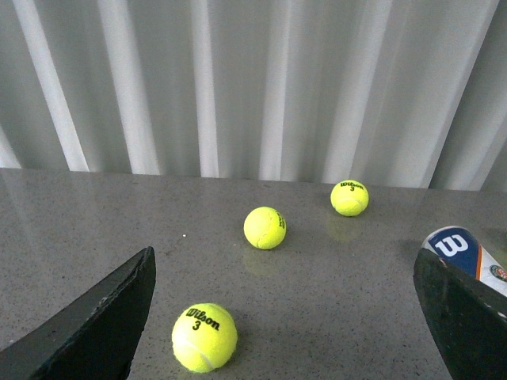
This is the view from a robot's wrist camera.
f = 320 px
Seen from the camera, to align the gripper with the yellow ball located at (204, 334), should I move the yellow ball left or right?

Right

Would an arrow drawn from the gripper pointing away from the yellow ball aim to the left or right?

Right

